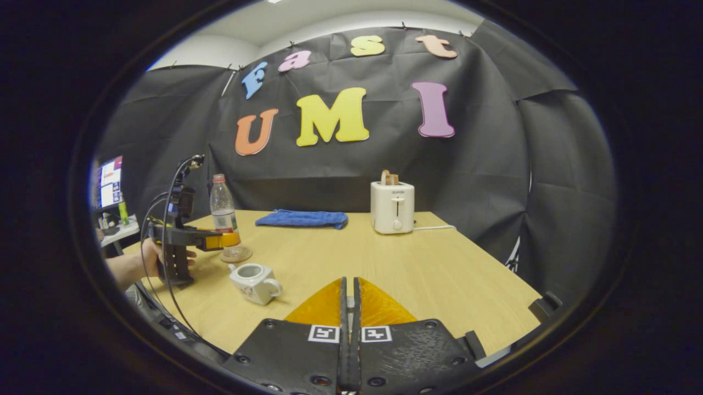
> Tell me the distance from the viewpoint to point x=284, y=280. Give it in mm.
281
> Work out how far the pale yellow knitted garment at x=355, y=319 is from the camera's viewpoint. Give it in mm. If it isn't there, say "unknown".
unknown
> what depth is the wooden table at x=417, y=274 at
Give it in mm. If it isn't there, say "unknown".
288
